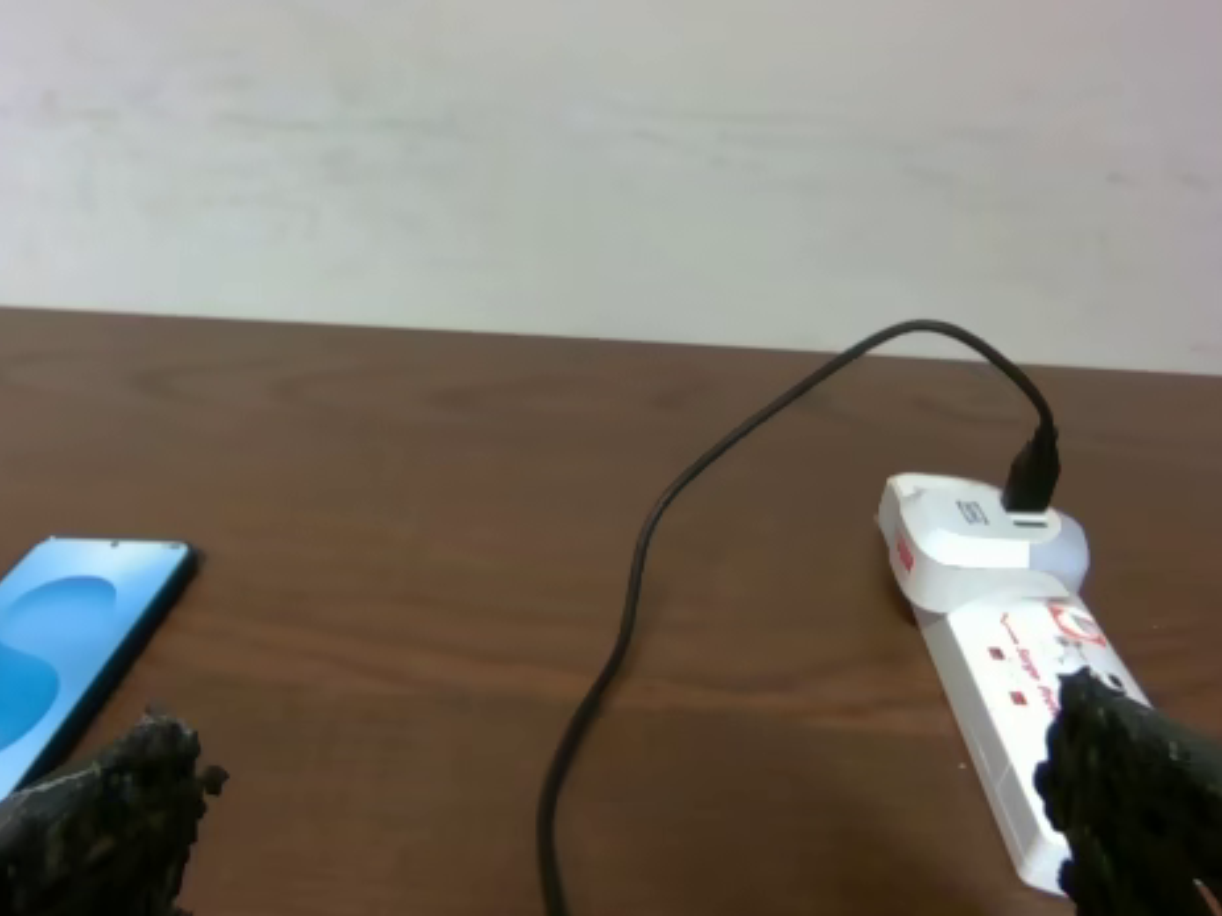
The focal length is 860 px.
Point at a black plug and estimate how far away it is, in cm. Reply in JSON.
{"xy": [1035, 465], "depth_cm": 32.6}
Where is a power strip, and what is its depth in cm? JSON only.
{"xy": [983, 566], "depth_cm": 32.0}
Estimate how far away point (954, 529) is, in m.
0.33
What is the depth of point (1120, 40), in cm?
49.3
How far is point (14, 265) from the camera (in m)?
0.62
